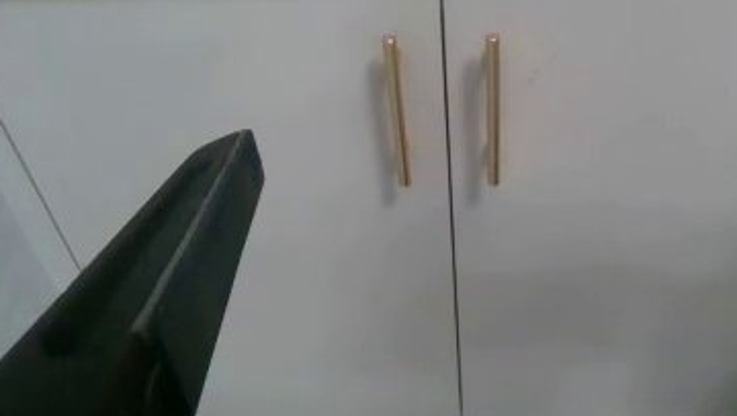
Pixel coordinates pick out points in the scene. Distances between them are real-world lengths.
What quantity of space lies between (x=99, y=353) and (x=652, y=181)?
2.042ft

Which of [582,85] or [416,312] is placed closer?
[582,85]

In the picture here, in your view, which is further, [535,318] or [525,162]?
[535,318]

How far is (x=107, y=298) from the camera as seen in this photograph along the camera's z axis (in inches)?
3.60

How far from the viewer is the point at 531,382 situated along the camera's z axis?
847 millimetres

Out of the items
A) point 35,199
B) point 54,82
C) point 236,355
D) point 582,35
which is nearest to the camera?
point 582,35

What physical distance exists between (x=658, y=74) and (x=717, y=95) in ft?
0.20

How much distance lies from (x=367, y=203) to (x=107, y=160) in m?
0.25

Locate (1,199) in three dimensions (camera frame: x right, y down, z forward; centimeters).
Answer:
(-35.9, -0.9, 70.3)

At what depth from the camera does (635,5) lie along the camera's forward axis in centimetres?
50.7

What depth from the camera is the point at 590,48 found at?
53.7 centimetres

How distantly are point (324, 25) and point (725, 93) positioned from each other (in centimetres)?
35.7

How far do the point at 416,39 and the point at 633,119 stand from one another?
0.21 m

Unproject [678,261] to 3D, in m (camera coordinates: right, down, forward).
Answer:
(0.340, 0.060, 0.686)

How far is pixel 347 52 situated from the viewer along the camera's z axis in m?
0.56

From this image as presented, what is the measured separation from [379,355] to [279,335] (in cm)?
12.4

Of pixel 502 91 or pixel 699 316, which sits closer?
pixel 502 91

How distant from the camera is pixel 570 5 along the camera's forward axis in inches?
20.22

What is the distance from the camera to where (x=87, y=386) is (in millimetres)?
79

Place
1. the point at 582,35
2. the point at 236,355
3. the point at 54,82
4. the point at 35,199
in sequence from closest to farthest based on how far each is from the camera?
the point at 582,35
the point at 54,82
the point at 35,199
the point at 236,355

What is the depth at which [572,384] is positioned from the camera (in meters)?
0.84

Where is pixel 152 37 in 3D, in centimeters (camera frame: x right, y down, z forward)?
(-17.7, -14.1, 57.2)

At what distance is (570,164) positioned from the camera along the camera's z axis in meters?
0.62
